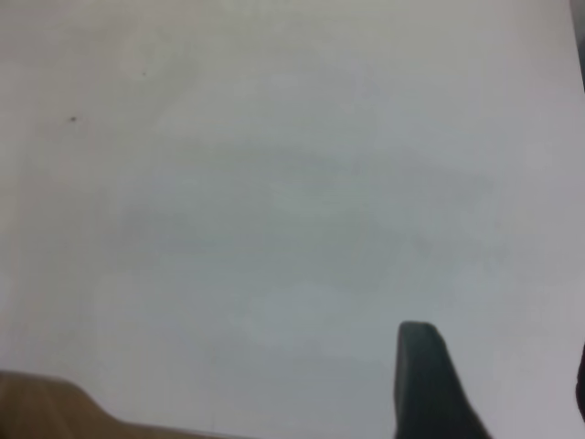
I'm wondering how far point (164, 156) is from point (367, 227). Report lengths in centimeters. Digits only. 20.4
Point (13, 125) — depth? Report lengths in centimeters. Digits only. 54.2
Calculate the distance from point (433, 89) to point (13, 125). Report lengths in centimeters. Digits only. 42.1
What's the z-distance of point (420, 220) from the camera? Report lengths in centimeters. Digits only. 50.9
